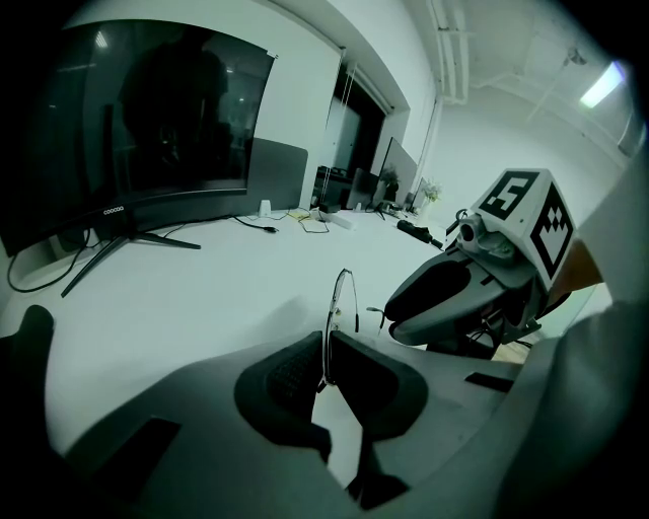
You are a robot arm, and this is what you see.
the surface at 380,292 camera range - 31.8 cm
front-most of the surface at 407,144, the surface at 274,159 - the surface at 274,159
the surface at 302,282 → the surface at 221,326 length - 15.9 cm
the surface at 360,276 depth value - 35.4 cm
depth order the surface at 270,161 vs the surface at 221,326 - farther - the surface at 270,161
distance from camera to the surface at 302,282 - 29.2 cm
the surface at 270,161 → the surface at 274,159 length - 1.8 cm
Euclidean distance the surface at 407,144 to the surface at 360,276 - 181.3 cm
